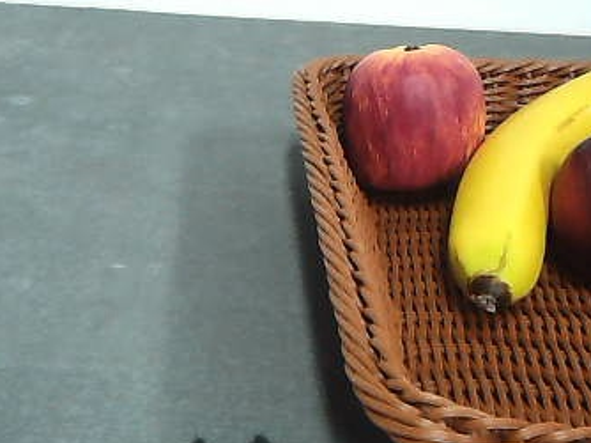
> If the camera were pointing due north, would the apple be east or west of the banana?
west
> Which side edge of the image is the apple not close to, right or left?
left
> Using clock directions with 12 straight ahead, is the banana nearer 3 o'clock or 9 o'clock for someone in front of the camera facing it?
9 o'clock
